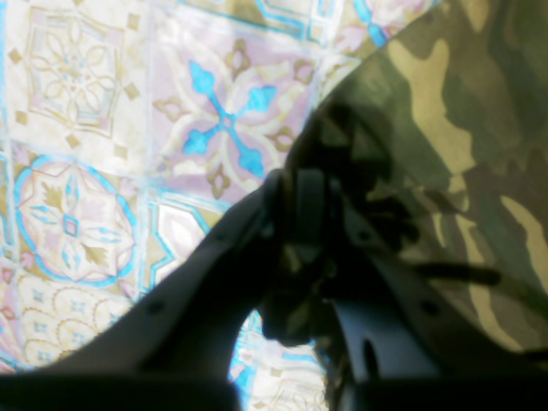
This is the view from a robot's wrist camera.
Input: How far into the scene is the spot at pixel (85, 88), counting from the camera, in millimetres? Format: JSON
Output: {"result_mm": 174}
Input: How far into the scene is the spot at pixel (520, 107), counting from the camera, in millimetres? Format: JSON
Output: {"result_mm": 112}
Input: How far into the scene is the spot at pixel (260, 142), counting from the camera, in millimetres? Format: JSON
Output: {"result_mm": 159}
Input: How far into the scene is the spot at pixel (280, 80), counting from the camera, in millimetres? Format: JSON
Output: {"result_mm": 148}
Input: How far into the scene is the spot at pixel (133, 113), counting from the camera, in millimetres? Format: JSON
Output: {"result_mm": 172}
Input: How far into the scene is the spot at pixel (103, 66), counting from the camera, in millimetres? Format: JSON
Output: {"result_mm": 168}
